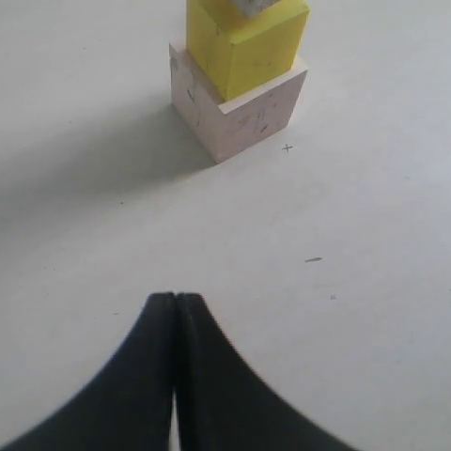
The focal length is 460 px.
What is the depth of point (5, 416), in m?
0.334
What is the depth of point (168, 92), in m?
0.449
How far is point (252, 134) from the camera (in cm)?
40.0
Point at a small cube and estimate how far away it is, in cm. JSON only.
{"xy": [242, 52], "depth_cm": 30.4}
